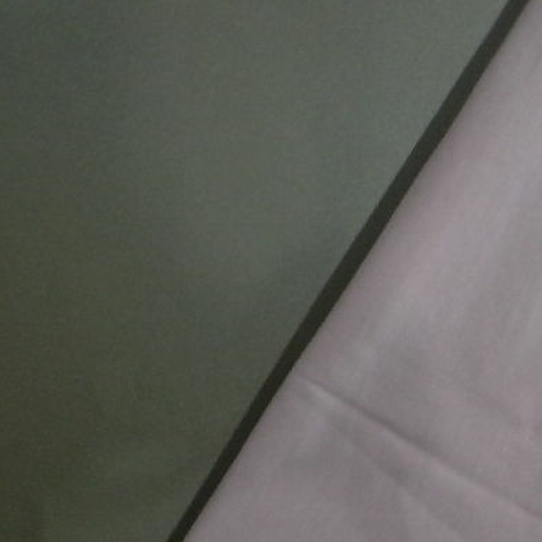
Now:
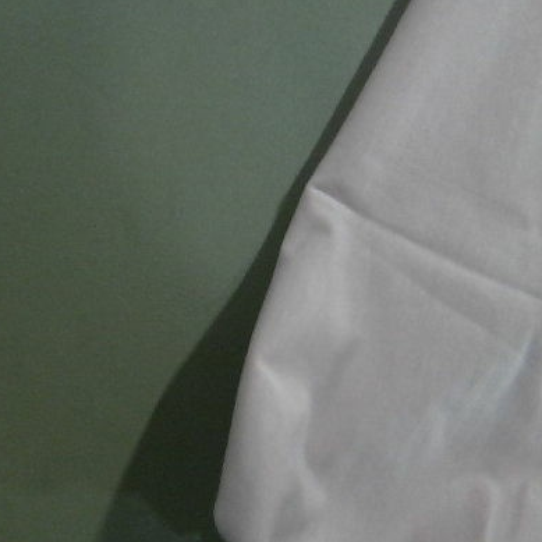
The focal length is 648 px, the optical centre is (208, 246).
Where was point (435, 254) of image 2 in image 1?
[422, 456]
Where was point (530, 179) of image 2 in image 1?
[527, 377]
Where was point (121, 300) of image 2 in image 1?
[78, 487]
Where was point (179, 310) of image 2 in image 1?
[140, 502]
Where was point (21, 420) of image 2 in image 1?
out of view
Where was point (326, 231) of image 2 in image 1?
[308, 425]
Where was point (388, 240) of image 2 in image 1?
[373, 437]
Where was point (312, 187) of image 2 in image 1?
[296, 375]
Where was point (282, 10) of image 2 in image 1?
[279, 177]
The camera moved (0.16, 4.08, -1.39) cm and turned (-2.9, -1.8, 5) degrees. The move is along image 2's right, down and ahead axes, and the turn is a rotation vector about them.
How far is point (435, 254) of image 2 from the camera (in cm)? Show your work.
In image 1: (422, 456)
Lens distortion: small
With the camera's turn undone = (422, 456) rotated by (2.9, 1.8, -5) degrees = (458, 402)
Shift in y = 402 - 254 = 148 px
Pixels from centre = 402 - 246 = 156 px
Depth = (focal length · move down - pixels from centre · move ahead) / shift = (648 · 4.08 - 156 · (-1.39)) / 148 = (2643.84 - (-216.84)) / 148 = 2860.68 / 148 = 19.3 cm
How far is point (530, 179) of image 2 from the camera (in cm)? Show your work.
In image 1: (527, 377)
Lens distortion: small
With the camera's turn undone = (527, 377) rotated by (2.9, 1.8, -5) degrees = (559, 316)
Shift in y = 316 - 179 = 137 px
Pixels from centre = 316 - 246 = 70 px
Depth = (focal length · move down - pixels from centre · move ahead) / shift = (648 · 4.08 - 70 · (-1.39)) / 137 = (2643.84 - (-97.3)) / 137 = 2741.14 / 137 = 20.0 cm
